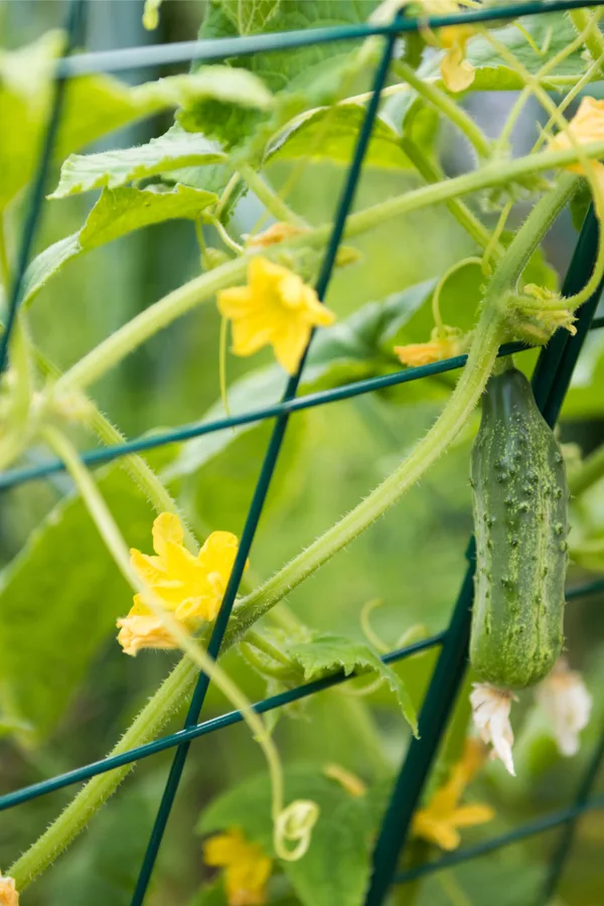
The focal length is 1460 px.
Please work out how wide the yellow flower seen at (x=176, y=584) is.
Options: 0.07m | 0.04m | 0.11m
0.04m

What's the actual width across the young cucumber fruit in m? A rough figure will do.
0.03m

Next: overall length of the young cucumber fruit.
Options: 0.05m | 0.07m | 0.03m | 0.10m
0.10m

